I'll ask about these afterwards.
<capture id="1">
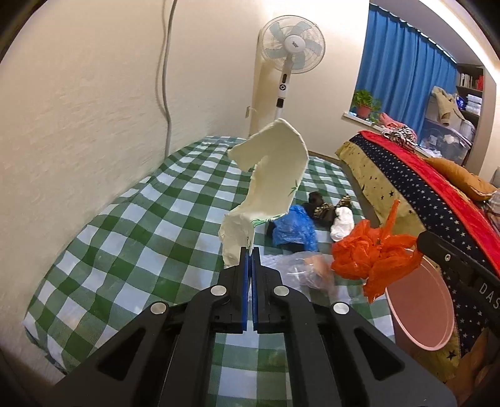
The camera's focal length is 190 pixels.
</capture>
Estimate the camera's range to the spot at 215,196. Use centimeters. 34.2 cm
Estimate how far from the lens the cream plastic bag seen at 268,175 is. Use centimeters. 12.9 cm
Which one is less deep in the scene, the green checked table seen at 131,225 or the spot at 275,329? The spot at 275,329
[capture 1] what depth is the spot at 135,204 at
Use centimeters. 25.5 cm
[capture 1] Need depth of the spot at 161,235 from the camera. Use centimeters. 24.4 cm
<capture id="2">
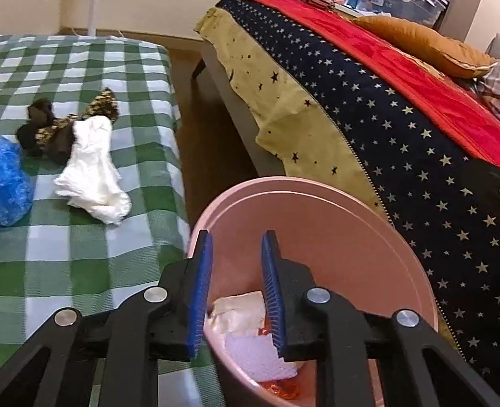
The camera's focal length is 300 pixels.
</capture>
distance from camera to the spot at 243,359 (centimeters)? 33.9 cm
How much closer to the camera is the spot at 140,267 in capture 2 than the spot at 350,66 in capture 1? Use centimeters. 92.9 cm
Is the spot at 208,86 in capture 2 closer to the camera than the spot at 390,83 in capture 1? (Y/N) Y
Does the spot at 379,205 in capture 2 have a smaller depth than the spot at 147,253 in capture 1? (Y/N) N
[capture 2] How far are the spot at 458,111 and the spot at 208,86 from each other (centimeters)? 110.0 cm
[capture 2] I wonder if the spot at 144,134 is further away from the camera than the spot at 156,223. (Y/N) Y
